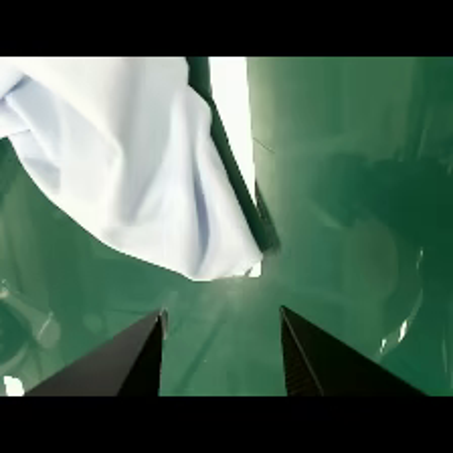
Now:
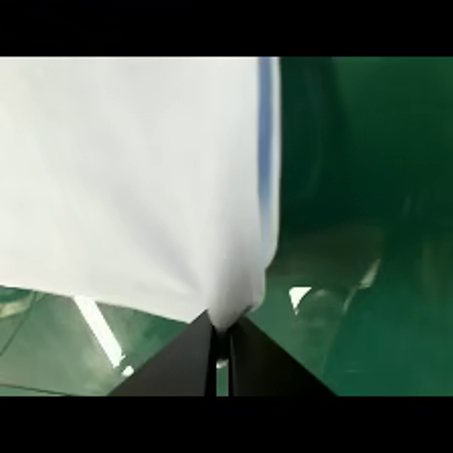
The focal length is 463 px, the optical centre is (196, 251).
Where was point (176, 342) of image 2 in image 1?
on the gripper
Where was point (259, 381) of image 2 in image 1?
on the gripper
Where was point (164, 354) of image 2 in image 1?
on the gripper
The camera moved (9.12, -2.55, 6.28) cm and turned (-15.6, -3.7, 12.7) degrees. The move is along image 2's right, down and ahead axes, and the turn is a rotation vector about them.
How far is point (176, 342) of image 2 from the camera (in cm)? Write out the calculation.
Same point in image 1: it moves with the camera, so can't triangulate
Estimated depth ≈ 13.4 cm
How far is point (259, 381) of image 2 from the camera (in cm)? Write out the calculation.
Same point in image 1: it moves with the camera, so can't triangulate
Estimated depth ≈ 11.2 cm
